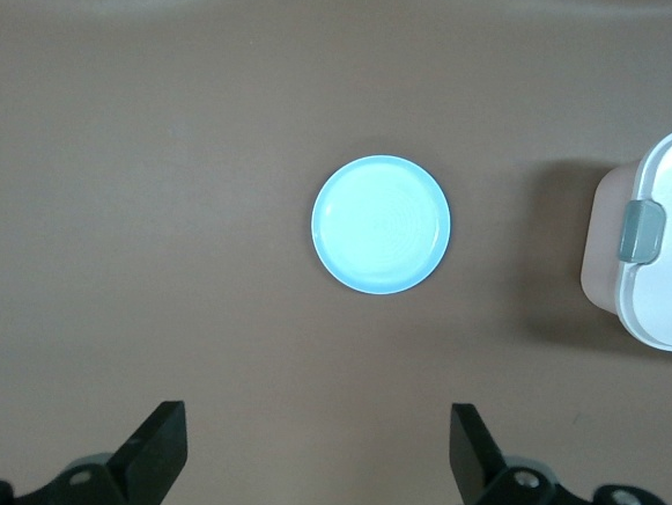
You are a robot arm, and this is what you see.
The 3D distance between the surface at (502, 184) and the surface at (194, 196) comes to 42.5 centimetres.
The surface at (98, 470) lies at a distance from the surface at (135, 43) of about 65.2 centimetres.
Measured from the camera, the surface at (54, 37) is 62.6 centimetres away.
